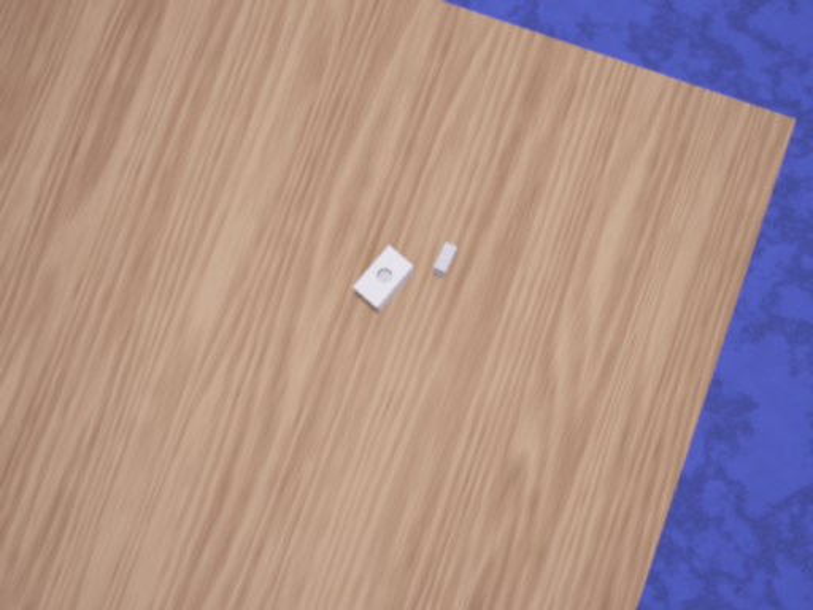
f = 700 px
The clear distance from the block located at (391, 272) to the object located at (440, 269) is 2.4 cm.
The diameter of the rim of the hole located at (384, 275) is 1.8 cm.
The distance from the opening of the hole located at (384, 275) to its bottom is 2.7 cm.
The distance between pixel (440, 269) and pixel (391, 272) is 5.9 cm.
